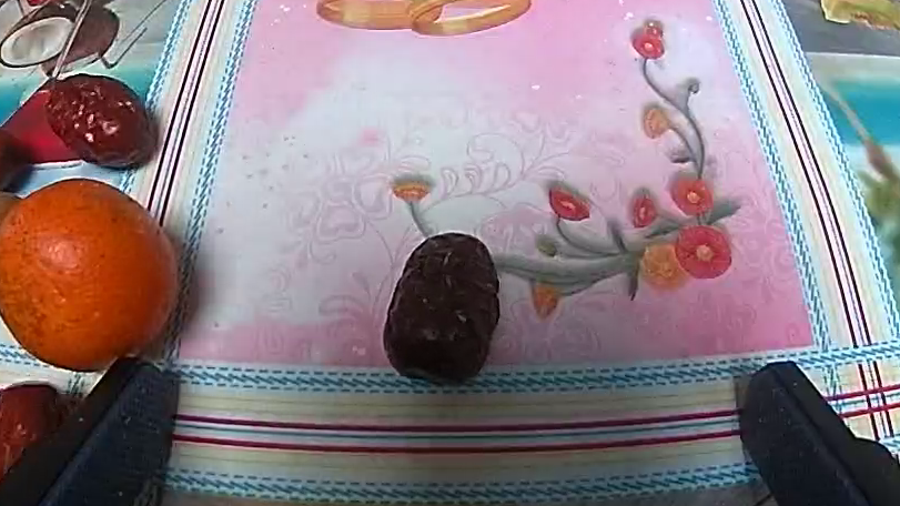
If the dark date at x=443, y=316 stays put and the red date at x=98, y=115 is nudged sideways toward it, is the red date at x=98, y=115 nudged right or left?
Right
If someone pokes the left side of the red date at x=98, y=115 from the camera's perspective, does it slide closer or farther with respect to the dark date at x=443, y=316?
Closer
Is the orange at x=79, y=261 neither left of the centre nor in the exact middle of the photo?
No
